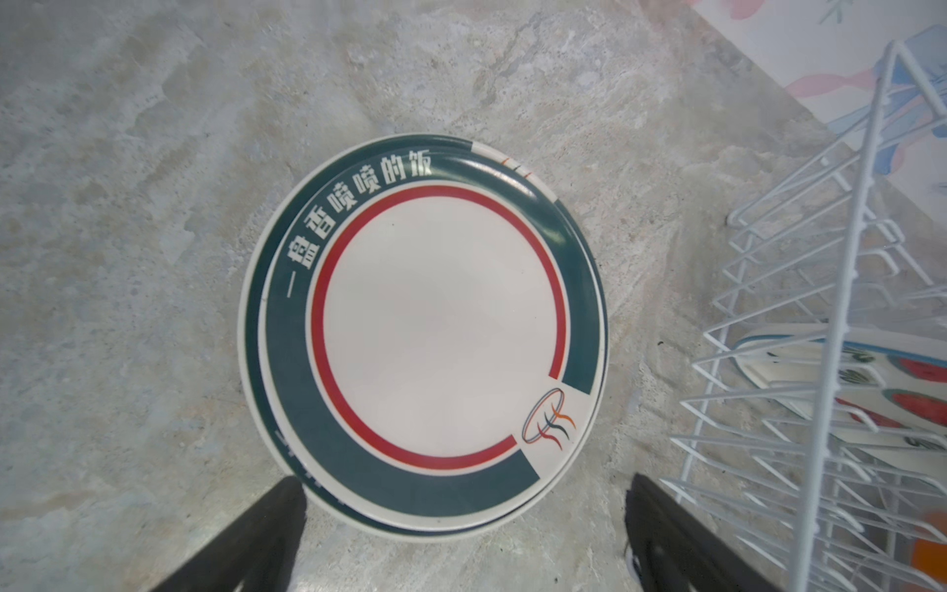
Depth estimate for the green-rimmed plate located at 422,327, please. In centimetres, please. 18.4
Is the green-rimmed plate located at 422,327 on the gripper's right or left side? left
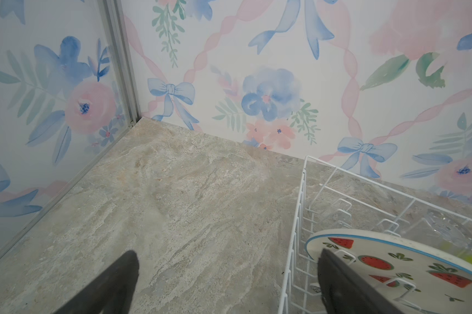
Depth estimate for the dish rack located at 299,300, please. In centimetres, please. 30.4
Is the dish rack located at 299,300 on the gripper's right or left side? right
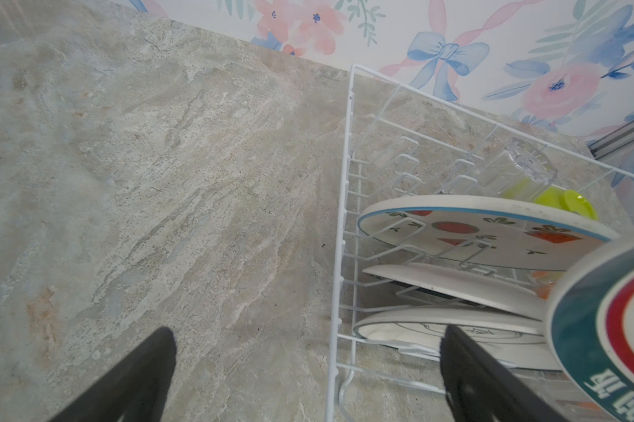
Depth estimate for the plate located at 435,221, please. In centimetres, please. 26.2
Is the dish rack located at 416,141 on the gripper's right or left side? right
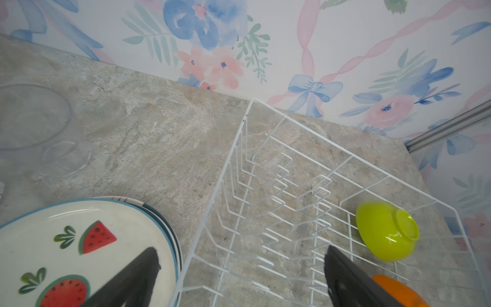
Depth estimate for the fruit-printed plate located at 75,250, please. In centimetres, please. 19.5
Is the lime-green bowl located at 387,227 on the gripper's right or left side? right
